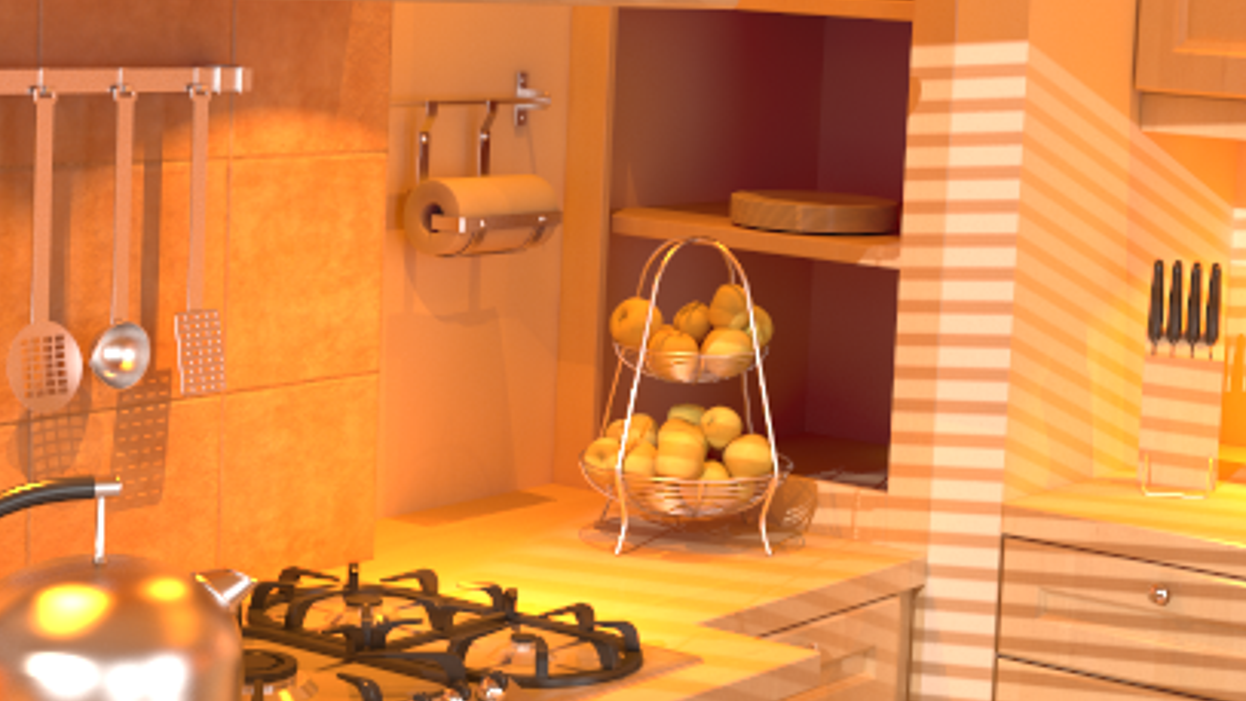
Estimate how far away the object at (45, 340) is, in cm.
265.7
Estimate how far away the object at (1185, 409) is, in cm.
344.4
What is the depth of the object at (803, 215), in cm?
360.5
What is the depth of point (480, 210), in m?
3.332
